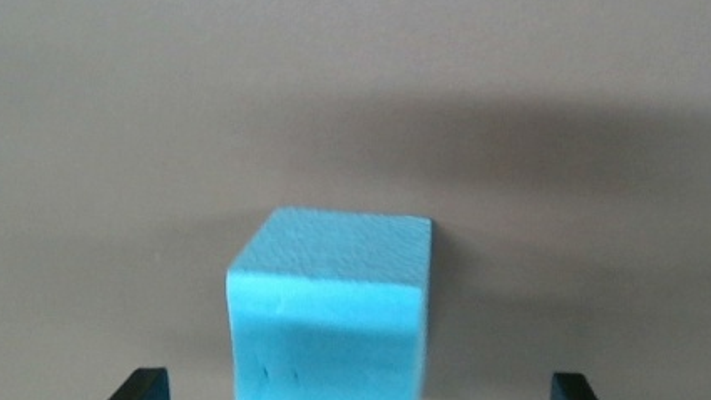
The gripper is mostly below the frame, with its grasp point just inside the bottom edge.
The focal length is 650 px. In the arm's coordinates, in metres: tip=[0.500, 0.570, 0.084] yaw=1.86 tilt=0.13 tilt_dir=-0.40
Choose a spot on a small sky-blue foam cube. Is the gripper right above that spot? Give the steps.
Small sky-blue foam cube: pixel (328, 283)
Where the gripper would land: (382, 320)
Offset right in the picture ≈ -0.016 m
Offset up in the picture ≈ 0.011 m
Picture right, in the arm's axes = (cos(yaw), sin(yaw)) = (cos(1.86), sin(1.86)) = (-0.285, 0.958)
Picture up, in the arm's axes = (-sin(yaw), cos(yaw)) = (-0.958, -0.285)
Move = offset right × picture right + offset up × picture up = -0.016 × (-0.285, 0.958) + 0.011 × (-0.958, -0.285) = (-0.006, -0.018) m
New position = tip + move = (0.500, 0.570) + (-0.006, -0.018) = (0.494, 0.552) m
Distance to move = √((-0.006)² + (-0.018)²) = 0.019 m
Lined up (within 0.02 m)? 0.019 < 0.02, so yes
